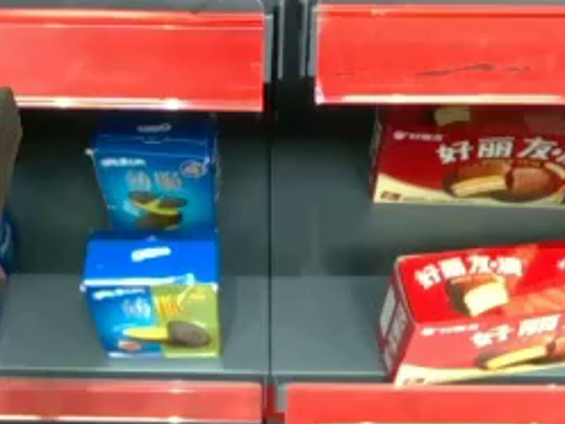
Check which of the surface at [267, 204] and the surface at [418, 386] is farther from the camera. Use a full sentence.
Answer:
Of the surface at [267, 204] and the surface at [418, 386], the one with the larger depth is the surface at [267, 204].
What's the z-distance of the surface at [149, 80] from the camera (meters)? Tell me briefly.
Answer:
The depth of the surface at [149, 80] is 0.315 m.
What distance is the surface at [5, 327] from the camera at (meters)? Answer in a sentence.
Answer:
The distance from the camera to the surface at [5, 327] comes out to 0.643 m.
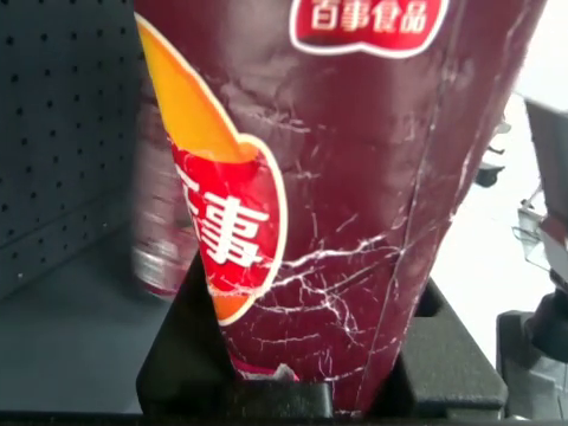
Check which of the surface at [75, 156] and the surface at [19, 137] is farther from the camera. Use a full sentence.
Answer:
Of the surface at [75, 156] and the surface at [19, 137], the one with the larger depth is the surface at [75, 156].
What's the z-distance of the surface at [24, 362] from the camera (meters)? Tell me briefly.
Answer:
The depth of the surface at [24, 362] is 0.301 m.
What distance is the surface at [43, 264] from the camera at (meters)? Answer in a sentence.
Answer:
The distance from the camera to the surface at [43, 264] comes out to 0.368 m.
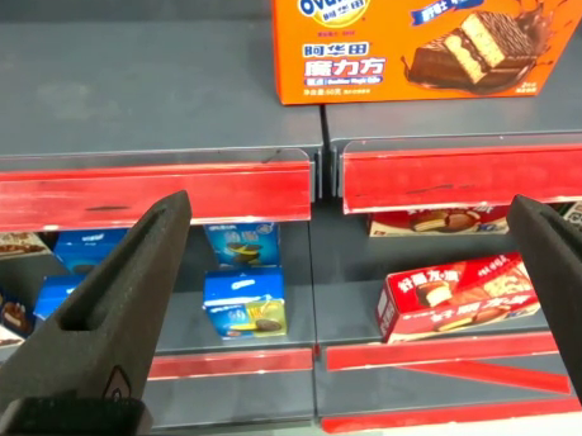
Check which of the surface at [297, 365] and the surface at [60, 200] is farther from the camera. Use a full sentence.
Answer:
Of the surface at [297, 365] and the surface at [60, 200], the one with the larger depth is the surface at [297, 365].
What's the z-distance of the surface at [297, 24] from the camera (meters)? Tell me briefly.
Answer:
The depth of the surface at [297, 24] is 0.238 m.
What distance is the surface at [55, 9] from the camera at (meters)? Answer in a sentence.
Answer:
The distance from the camera to the surface at [55, 9] comes out to 0.353 m.
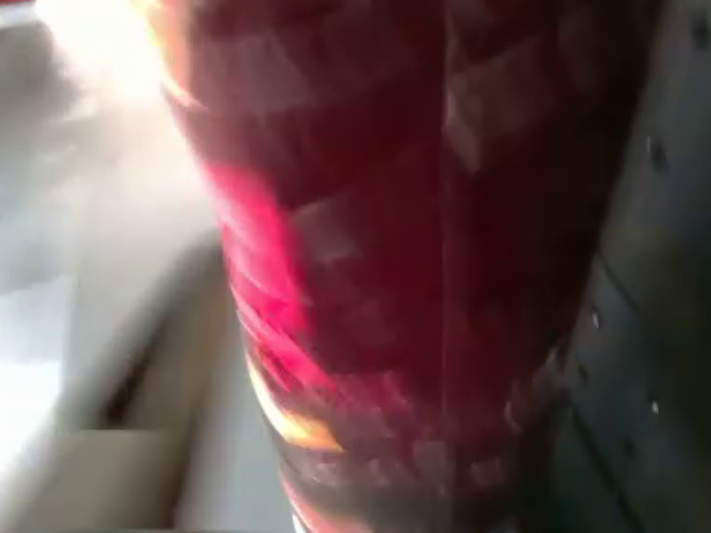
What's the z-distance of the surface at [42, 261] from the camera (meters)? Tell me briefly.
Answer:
The depth of the surface at [42, 261] is 0.260 m.
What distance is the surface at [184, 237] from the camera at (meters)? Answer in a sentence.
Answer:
The distance from the camera to the surface at [184, 237] comes out to 0.267 m.
